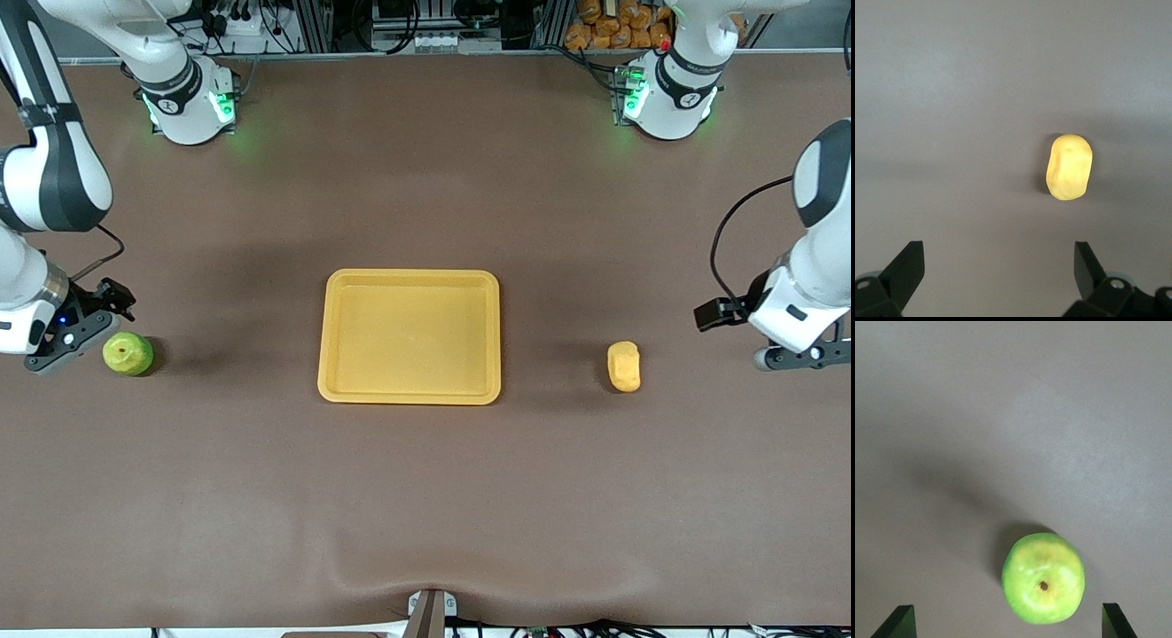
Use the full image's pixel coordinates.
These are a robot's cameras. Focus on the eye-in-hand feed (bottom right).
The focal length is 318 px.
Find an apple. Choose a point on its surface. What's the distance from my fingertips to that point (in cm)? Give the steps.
Where the fingertips would meet: pixel (1009, 609), depth: about 16.4 cm
Apple: pixel (1043, 578), depth: about 25.7 cm
Ahead = object depth - fingertip depth = 25.7 - 16.4 = 9.3 cm
Right of the fingertips: about 2.2 cm
Down from the fingertips: about 0.9 cm
Distance = sqrt(ahead^2 + right^2 + down^2) = sqrt(9.3^2 + 2.2^2 + 0.9^2) = 9.6 cm
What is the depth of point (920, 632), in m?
0.336
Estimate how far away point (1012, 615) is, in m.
0.335
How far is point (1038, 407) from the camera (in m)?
0.307
